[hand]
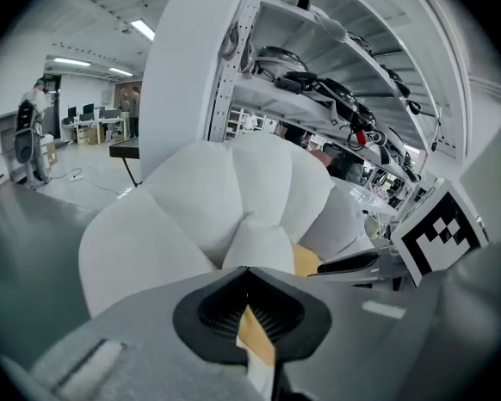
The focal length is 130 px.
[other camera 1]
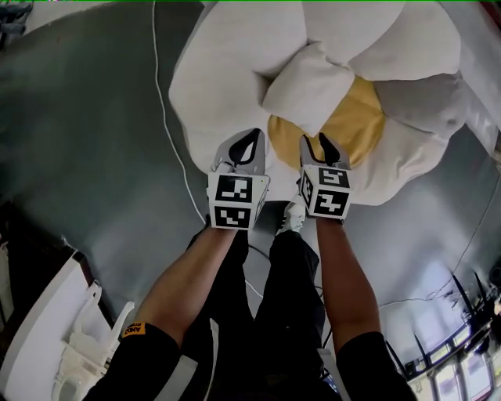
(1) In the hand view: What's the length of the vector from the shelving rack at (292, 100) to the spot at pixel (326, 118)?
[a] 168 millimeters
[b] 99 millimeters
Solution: a
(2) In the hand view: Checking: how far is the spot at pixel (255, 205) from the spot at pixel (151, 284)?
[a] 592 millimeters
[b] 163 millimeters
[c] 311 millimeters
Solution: c
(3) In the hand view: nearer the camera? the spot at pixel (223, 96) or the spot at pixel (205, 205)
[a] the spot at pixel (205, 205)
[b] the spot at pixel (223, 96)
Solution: a
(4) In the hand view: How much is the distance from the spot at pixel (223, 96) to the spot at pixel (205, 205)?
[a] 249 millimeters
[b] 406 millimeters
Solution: b
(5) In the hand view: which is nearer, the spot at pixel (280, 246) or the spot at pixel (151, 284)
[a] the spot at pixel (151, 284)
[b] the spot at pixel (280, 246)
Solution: a
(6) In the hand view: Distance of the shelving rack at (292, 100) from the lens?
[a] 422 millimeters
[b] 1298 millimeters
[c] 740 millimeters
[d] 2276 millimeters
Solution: a
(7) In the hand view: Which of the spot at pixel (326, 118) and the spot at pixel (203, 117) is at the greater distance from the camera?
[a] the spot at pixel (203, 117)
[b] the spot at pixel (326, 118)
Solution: b
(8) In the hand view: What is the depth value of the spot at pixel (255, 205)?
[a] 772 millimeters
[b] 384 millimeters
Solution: b
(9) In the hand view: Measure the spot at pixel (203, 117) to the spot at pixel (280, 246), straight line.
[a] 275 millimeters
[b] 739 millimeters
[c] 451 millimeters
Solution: c
